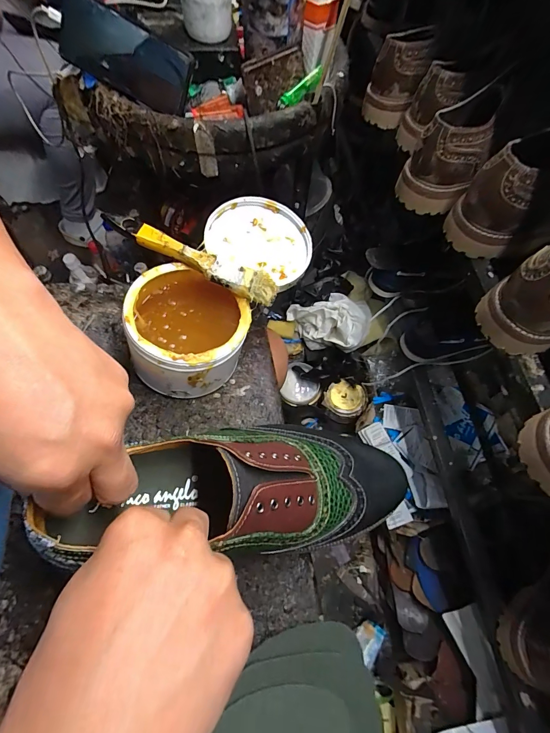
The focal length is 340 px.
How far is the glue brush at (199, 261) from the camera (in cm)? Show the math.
Edge pixels: (134, 236), (276, 294)
Actual size across the line of sight ≈ 14.0 cm
Size in pixels = √((276 - 134)² + (294 - 236)²) = 153 px
Depth = focal length × actual size / size in pixels = 340 × 14.0 / 153 = 31.1 cm
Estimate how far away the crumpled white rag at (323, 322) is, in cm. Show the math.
Edge pixels: (286, 319), (371, 319)
Actual size across the line of sight ≈ 18.9 cm
Size in pixels = 371 - 286 = 85 px
Depth = focal length × actual size / size in pixels = 340 × 18.9 / 85 = 75.6 cm
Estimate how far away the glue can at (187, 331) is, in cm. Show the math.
Edge pixels: (183, 264), (183, 398)
Actual size across the line of sight ≈ 12.7 cm
Size in pixels = 398 - 264 = 134 px
Depth = focal length × actual size / size in pixels = 340 × 12.7 / 134 = 32.2 cm
